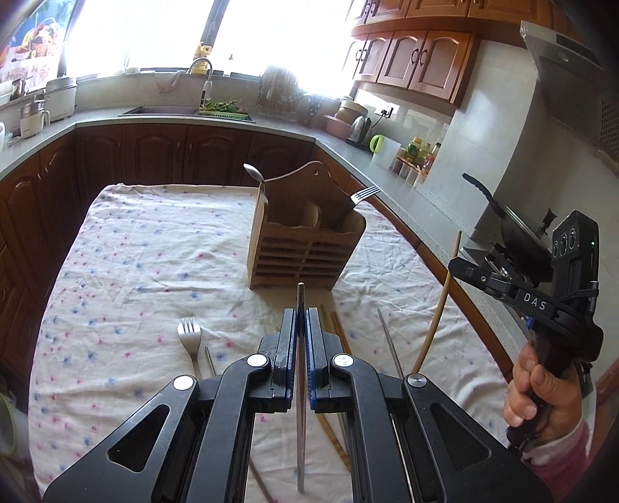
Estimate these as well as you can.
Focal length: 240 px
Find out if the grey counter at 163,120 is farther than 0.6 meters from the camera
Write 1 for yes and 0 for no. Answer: 1
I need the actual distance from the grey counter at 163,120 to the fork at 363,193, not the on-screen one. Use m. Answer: 1.131
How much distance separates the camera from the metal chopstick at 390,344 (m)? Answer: 0.335
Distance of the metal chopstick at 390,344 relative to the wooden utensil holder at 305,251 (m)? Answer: 0.197
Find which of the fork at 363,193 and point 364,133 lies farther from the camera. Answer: point 364,133
